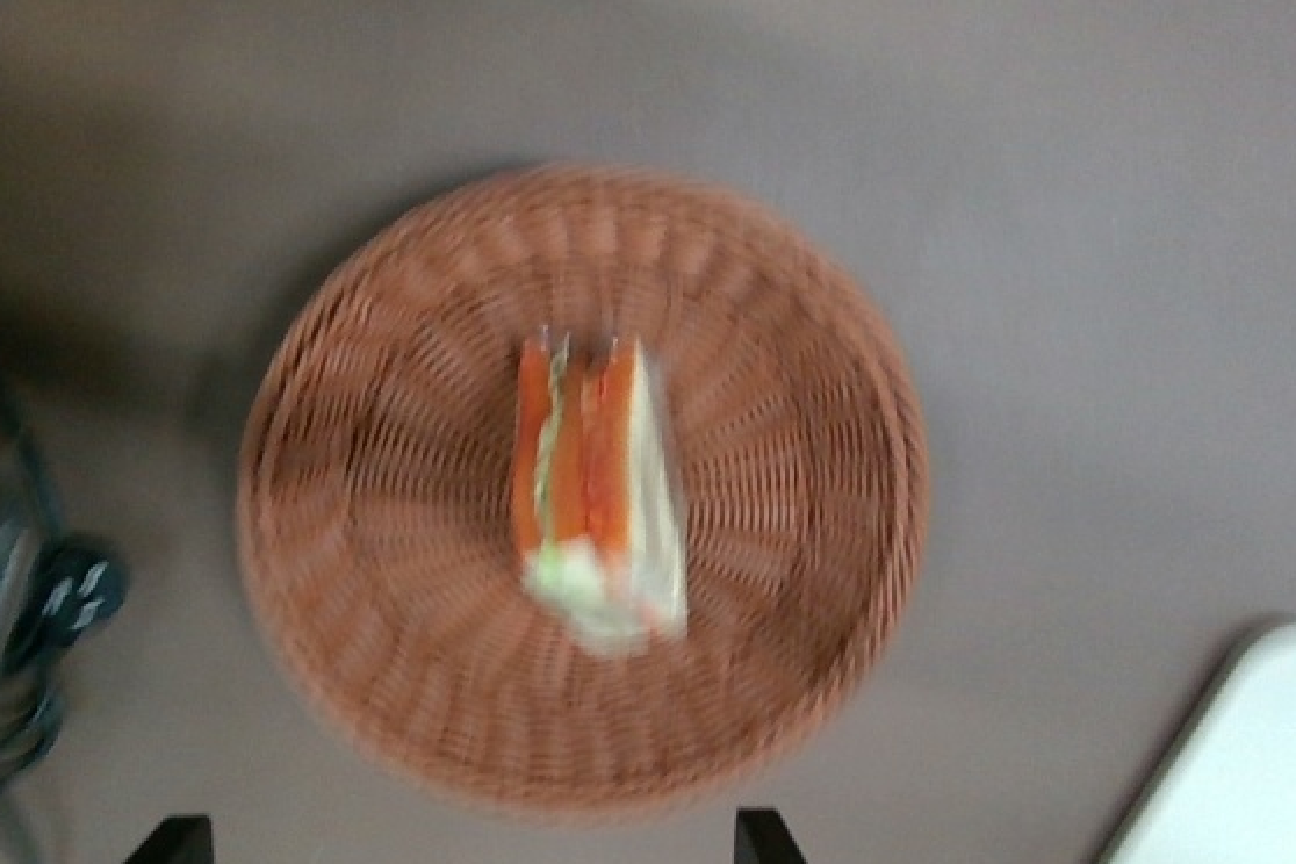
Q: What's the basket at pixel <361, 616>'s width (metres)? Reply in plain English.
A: To fit around the basket at pixel <361, 616>, the fingers should spread 0.290 metres.
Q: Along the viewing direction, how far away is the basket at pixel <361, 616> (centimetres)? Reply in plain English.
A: From the lens, the basket at pixel <361, 616> is about 41.6 centimetres away.
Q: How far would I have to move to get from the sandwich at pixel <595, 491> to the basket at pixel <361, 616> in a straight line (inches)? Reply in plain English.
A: The estimated distance from the basket at pixel <361, 616> to the sandwich at pixel <595, 491> is 6.3 inches.
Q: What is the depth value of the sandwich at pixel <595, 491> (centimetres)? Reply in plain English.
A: From the viewpoint of this photo, the sandwich at pixel <595, 491> is 31.4 centimetres away.
